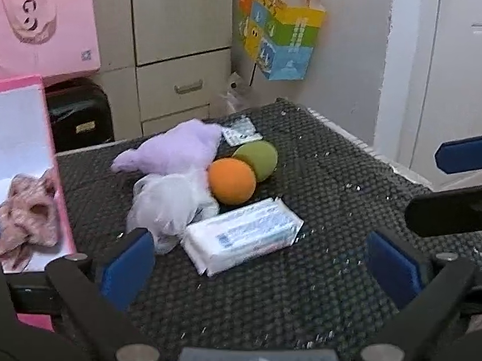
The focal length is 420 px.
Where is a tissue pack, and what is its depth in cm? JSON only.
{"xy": [244, 234], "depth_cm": 31.5}
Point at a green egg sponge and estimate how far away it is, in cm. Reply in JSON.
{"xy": [258, 159], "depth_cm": 39.5}
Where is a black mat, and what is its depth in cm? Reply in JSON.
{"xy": [308, 295], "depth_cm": 28.5}
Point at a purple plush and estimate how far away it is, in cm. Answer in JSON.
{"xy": [174, 145], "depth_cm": 40.8}
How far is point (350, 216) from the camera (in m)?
0.37
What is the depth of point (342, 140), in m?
0.49
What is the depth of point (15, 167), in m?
0.38
